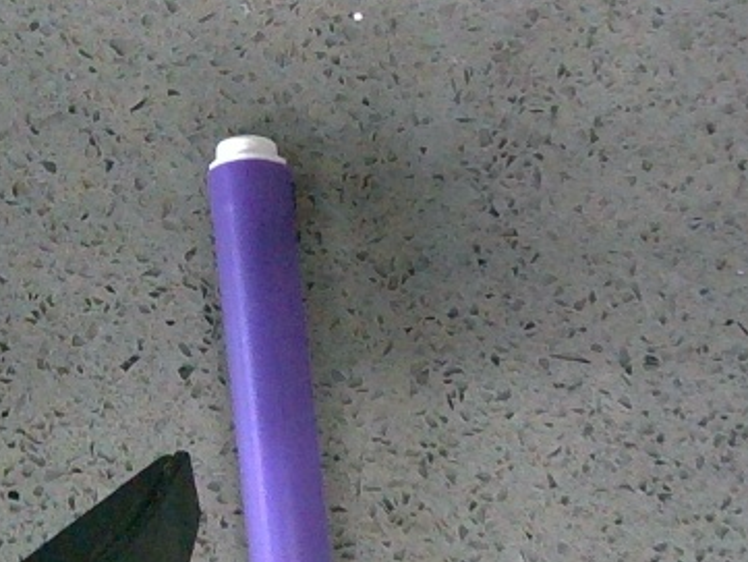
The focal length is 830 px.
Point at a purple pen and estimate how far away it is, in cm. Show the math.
Position in the image: (276, 430)
Edge pixels: (241, 474), (319, 465)
Size in the image = sqrt((319 - 241)**2 + (474 - 465)**2) = 79 px
Real size ~ 1.4 cm
Distance from the camera = focal length * real size / size in the image = 830 * 1.4 / 79 = 14.7 cm
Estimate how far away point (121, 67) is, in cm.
16.8
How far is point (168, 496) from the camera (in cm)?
9.2
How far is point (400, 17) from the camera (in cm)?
17.3
